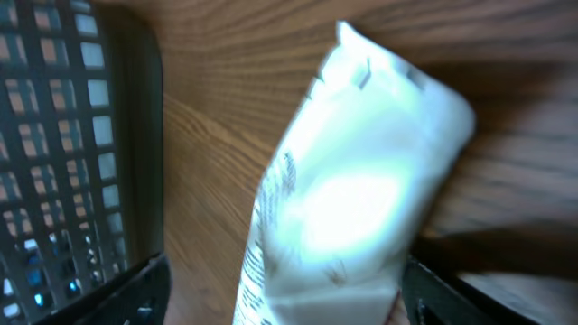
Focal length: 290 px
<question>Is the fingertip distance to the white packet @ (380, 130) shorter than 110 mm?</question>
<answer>Yes</answer>
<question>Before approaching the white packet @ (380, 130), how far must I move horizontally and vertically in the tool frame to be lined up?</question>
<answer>28 mm to the right, 43 mm up</answer>
